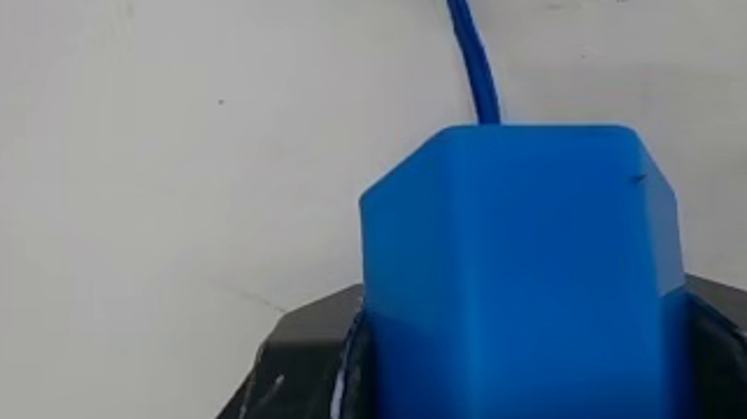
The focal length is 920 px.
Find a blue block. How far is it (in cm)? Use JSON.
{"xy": [517, 243], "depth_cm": 7.5}
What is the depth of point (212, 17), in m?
0.12
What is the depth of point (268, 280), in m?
0.10
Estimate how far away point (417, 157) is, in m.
0.08
